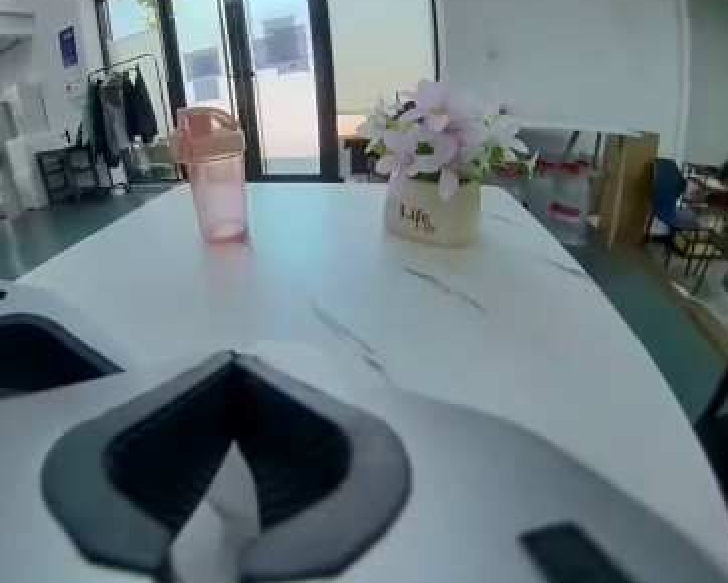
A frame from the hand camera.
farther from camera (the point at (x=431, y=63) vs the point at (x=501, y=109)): the point at (x=431, y=63)
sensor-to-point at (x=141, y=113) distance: 193cm
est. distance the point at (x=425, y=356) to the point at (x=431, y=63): 261cm
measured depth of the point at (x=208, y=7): 164cm
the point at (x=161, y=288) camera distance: 29cm
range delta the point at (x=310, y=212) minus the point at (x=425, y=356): 22cm
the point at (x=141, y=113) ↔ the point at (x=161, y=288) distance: 288cm
